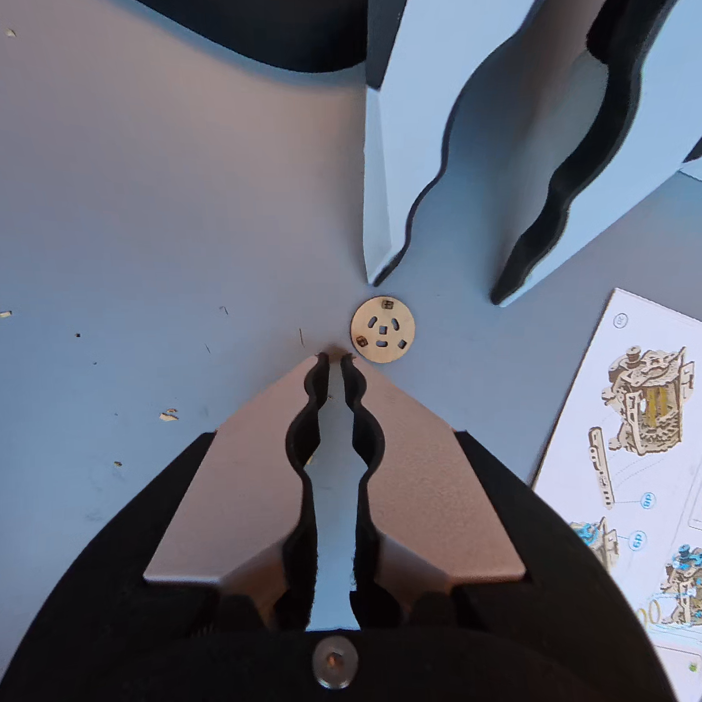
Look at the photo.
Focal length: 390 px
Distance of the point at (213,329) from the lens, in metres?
~0.150 metres.

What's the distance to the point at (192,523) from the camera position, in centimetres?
~6.9 centimetres.

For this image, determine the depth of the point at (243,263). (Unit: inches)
~5.9 inches.

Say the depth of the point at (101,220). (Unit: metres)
~0.141 metres.

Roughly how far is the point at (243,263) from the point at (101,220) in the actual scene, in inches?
~2.0 inches.

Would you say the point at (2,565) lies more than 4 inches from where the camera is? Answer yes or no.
Yes.

